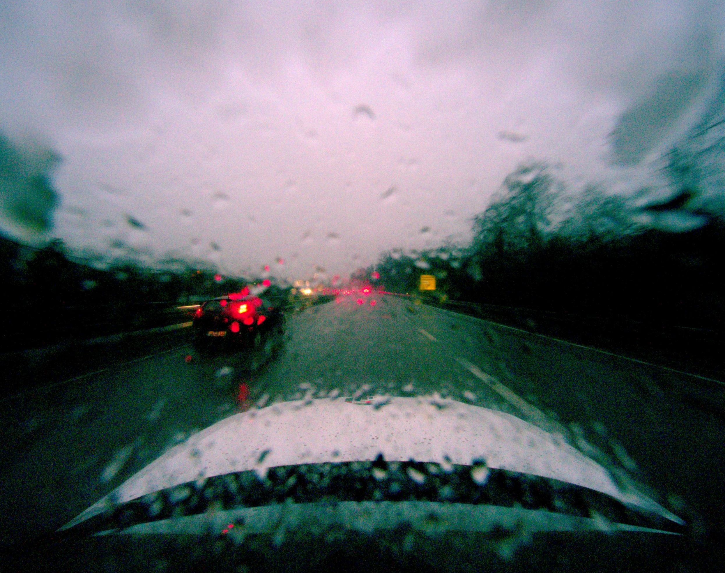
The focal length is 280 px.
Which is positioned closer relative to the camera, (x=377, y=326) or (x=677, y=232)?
(x=377, y=326)

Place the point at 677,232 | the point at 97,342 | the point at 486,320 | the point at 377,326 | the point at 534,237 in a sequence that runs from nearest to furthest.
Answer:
the point at 97,342 → the point at 377,326 → the point at 486,320 → the point at 677,232 → the point at 534,237

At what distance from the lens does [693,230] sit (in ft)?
72.4

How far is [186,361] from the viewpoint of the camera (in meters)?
5.65

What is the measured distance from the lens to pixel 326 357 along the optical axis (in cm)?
668

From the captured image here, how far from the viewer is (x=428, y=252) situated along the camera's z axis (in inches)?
1698

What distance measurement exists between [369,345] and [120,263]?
93.0 ft

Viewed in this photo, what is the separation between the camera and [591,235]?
38.2 metres

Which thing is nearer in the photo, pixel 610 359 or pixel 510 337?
pixel 610 359

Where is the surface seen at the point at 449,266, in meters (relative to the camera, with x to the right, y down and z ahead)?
(13.30, -3.05, 42.68)

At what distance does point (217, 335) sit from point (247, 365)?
88 centimetres

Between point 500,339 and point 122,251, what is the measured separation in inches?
1208

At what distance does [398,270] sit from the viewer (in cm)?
4401

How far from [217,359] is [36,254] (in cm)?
2133

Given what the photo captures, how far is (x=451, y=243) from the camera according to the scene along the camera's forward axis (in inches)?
1666

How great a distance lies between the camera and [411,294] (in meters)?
43.8

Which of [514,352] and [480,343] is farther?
[480,343]

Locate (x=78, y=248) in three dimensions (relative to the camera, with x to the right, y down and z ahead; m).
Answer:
(-21.61, -2.90, 21.75)

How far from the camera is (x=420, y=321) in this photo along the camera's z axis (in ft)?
142

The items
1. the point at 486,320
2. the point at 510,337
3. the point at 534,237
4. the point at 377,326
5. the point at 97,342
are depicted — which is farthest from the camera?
the point at 534,237

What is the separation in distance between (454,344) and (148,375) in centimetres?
717

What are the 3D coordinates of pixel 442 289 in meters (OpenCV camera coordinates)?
(12.31, 0.54, 43.01)

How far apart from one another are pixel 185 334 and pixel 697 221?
34479 mm
